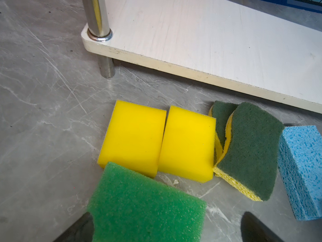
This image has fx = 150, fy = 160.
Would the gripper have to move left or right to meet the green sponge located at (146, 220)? left
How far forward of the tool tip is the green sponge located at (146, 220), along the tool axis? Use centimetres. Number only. 3.6
